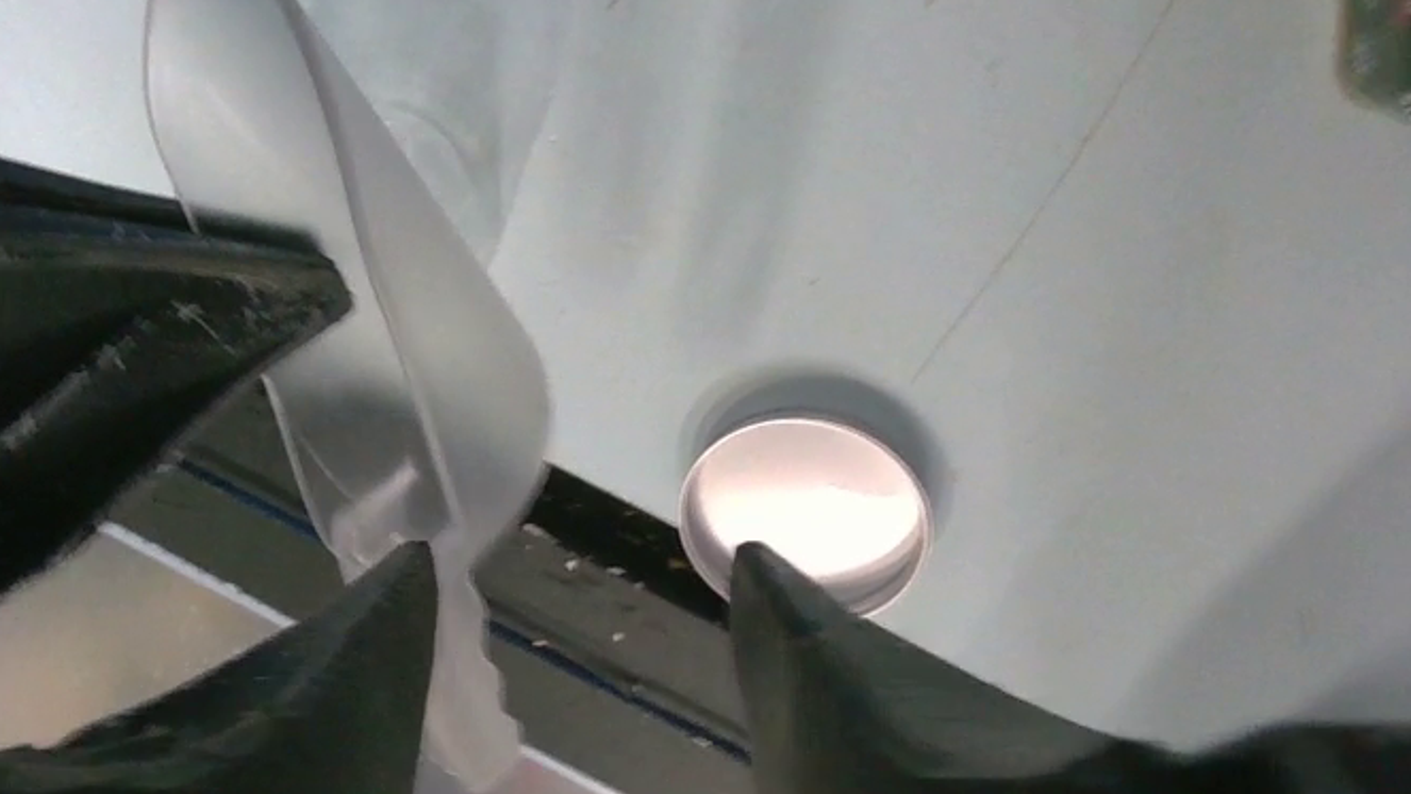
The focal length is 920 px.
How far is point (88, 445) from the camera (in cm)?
15.2
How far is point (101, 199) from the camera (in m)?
0.147
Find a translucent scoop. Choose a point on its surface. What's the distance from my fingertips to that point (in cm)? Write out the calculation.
Where the fingertips would meet: at (579, 559), depth ≈ 14.9 cm
Translucent scoop: at (409, 403), depth ≈ 18.0 cm
Ahead = object depth − fingertip depth = 18.0 − 14.9 = 3.1 cm
Right of the fingertips ≈ -3.3 cm
Down from the fingertips ≈ -2.7 cm
Straight-line distance = √(ahead² + right² + down²) = √(3.1² + (-3.3)² + (-2.7)²) = 5.3 cm
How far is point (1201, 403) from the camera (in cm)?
26.8
